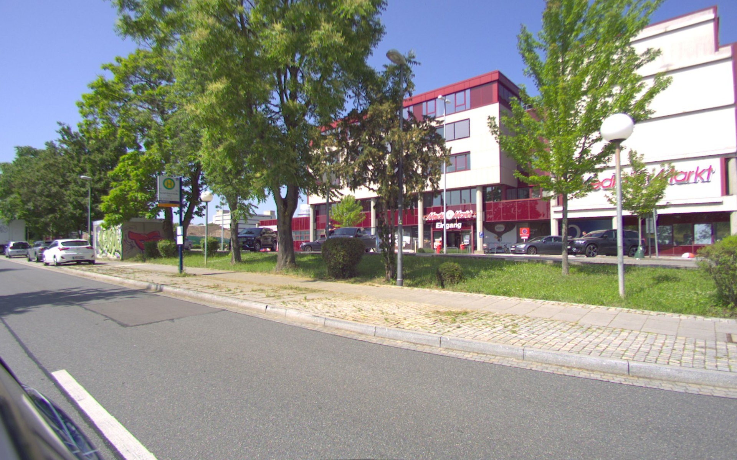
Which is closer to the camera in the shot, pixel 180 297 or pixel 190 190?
pixel 180 297

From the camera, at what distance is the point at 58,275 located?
16687 millimetres

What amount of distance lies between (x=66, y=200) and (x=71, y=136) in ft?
21.1

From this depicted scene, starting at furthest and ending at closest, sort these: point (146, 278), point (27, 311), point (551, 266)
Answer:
point (146, 278), point (551, 266), point (27, 311)

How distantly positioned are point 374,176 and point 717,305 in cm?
783

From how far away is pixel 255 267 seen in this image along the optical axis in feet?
52.7

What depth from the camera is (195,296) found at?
9.00 metres

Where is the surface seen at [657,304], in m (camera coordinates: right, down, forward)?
(5.21, 1.31, 6.77)

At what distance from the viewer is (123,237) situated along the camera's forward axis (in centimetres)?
2571

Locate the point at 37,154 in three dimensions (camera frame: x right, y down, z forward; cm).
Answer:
(-3583, -793, 4214)

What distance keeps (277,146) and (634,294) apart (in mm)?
10256

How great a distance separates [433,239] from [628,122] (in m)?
38.8

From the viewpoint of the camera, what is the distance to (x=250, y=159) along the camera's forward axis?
15118 millimetres

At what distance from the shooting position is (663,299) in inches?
276

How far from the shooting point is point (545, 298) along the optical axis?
310 inches

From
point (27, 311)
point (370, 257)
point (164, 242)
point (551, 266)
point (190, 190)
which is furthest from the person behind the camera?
point (164, 242)

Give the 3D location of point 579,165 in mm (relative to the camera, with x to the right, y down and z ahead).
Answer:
(5320, -1501, 9380)

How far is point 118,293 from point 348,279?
20.8 ft

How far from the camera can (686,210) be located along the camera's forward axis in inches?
1169

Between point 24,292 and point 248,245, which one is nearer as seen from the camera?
point 24,292

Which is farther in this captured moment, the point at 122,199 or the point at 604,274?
the point at 122,199

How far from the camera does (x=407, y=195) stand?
31.5 ft

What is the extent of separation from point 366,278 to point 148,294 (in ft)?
19.6
